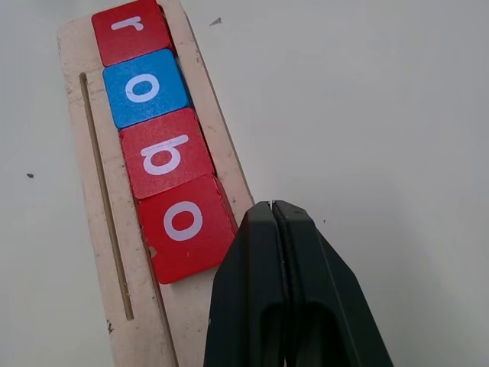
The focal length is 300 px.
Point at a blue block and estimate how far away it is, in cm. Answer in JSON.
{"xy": [145, 88], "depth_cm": 11.8}
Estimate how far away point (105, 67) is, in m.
0.123
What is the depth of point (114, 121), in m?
0.115
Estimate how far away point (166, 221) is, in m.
0.102
